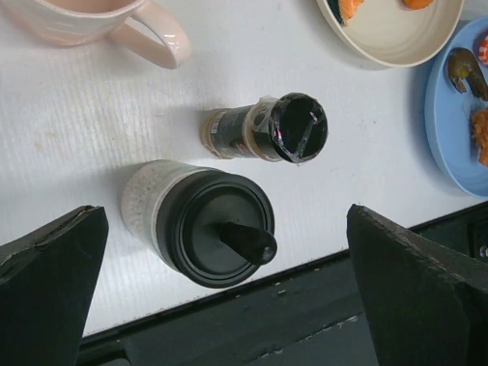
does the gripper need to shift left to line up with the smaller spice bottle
No.
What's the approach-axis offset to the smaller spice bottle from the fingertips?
0.088 m.
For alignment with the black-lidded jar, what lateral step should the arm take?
Left by 0.013 m.
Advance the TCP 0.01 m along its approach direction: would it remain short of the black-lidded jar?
Yes.
